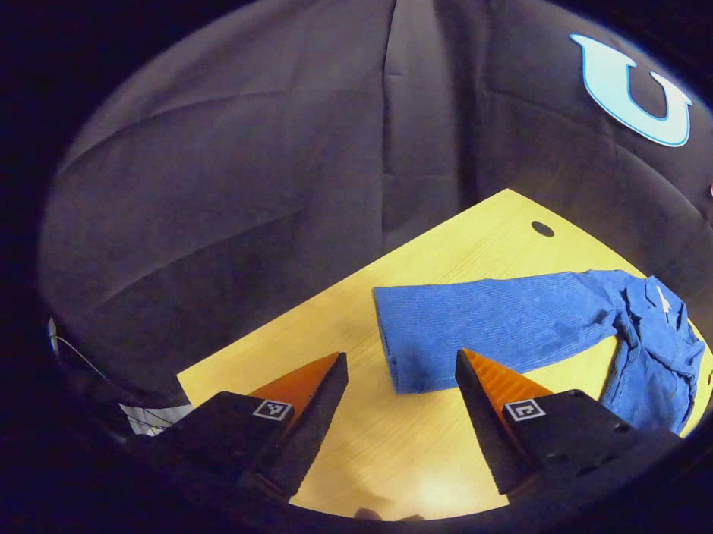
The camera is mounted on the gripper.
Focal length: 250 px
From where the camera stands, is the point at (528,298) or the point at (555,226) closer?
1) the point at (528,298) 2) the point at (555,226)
1)
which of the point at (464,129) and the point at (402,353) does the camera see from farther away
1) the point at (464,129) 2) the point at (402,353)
1)
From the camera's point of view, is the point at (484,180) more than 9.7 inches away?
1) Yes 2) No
1)
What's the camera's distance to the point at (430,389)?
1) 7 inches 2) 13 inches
1)
